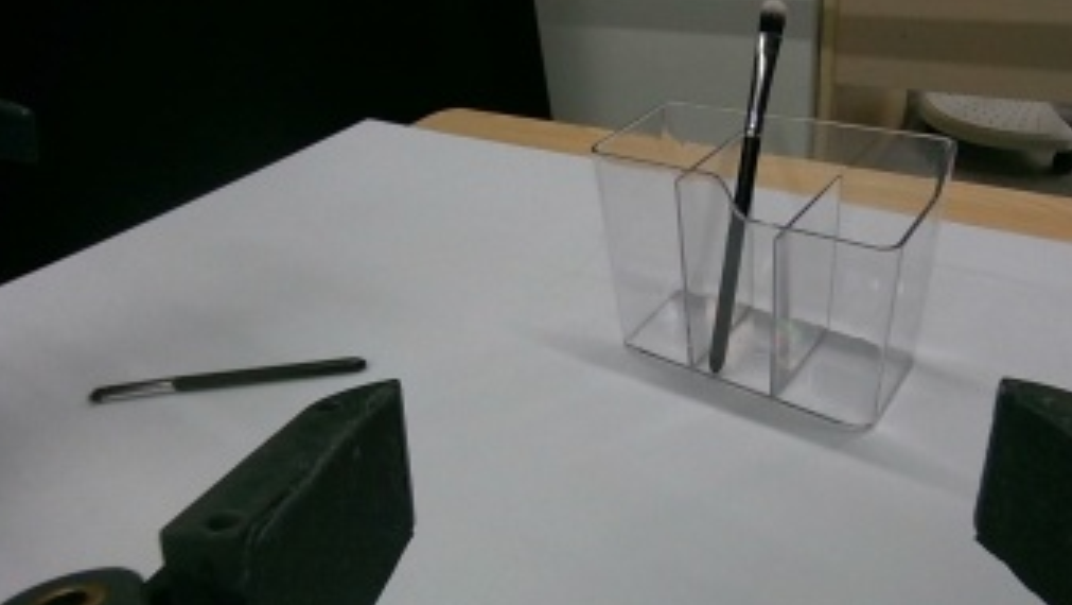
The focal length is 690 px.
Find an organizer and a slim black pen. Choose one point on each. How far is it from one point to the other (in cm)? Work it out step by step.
Organizer: pixel (850, 179), depth ≈ 27.9 cm
Slim black pen: pixel (345, 364), depth ≈ 34.9 cm
Difference across the image ≈ 24.5 cm
Depth difference = 34.9 - 27.9 = 7.0 cm
Distance = sqrt(difference across the image^2 + depth difference^2) = sqrt(24.5^2 + 7.0^2) = 25.5 cm
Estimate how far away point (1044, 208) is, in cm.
43.5
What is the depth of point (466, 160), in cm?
55.5
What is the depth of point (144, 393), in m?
0.356
